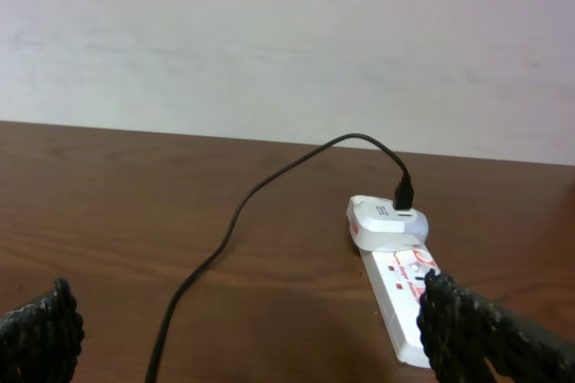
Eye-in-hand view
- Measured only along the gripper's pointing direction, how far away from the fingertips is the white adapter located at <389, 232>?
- 0.208 meters
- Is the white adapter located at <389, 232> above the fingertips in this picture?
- yes
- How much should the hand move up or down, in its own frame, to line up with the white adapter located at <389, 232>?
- 0.100 meters down
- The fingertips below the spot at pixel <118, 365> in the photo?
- no
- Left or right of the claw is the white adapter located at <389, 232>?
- right
